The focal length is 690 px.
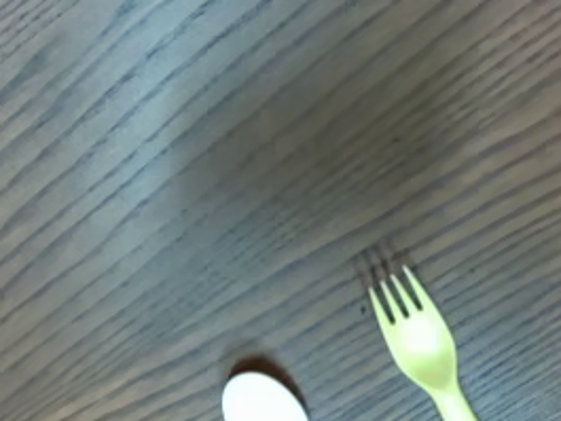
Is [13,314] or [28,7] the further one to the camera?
[13,314]

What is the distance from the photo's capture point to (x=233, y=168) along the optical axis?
0.883 feet

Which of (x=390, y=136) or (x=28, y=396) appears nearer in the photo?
(x=390, y=136)

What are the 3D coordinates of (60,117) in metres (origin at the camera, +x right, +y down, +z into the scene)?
(-0.084, -0.035, 0.264)

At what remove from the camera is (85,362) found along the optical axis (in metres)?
0.29

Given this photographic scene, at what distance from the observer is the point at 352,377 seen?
29.0 cm

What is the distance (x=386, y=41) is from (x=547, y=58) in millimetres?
61

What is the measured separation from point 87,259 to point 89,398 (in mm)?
63

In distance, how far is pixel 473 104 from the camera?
0.27 metres

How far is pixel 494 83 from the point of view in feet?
0.86

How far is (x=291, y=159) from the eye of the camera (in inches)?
10.57

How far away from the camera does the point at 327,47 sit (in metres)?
0.26

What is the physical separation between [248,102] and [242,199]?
0.04 meters

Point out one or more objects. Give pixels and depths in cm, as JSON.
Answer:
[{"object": "yellow fork", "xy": [456, 409], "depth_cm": 28.7}]

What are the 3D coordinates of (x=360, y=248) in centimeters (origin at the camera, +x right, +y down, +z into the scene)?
(3.2, 1.6, 27.7)

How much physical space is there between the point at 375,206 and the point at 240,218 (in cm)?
5.4

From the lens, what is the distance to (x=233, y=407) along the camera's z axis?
0.943ft
